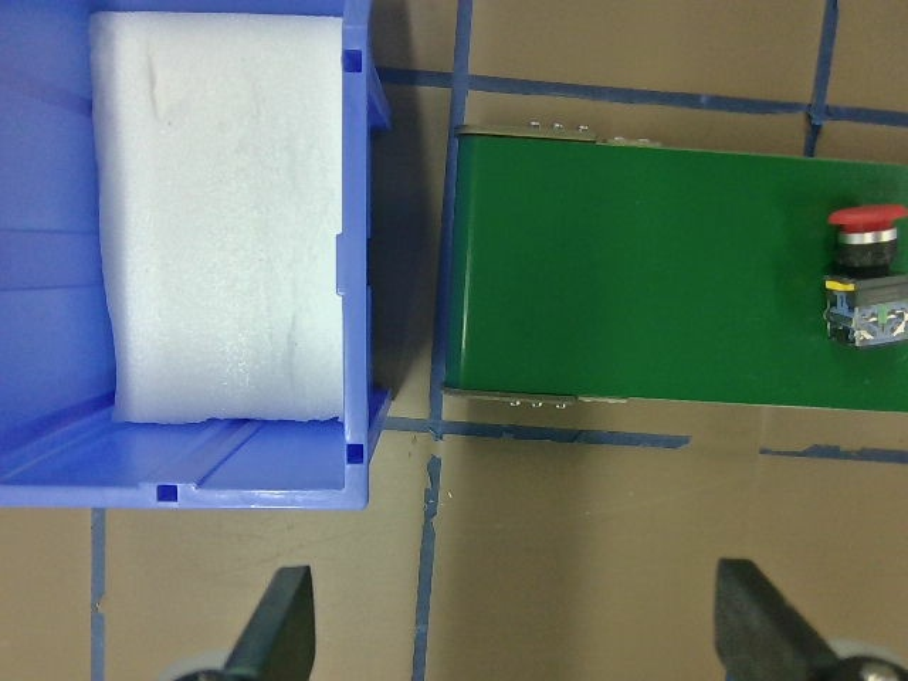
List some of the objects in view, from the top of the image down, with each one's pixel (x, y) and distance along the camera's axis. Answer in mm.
white foam sheet: [219, 136], 414 mm
red emergency stop button: [860, 219], 372 mm
green conveyor belt: [580, 268], 388 mm
blue plastic bin: [60, 444], 386 mm

